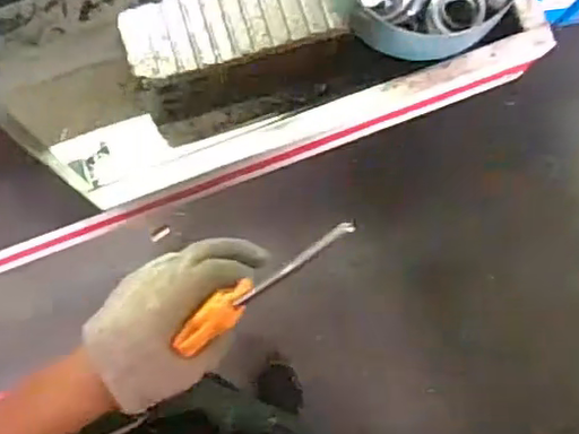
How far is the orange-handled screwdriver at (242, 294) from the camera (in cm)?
43.1
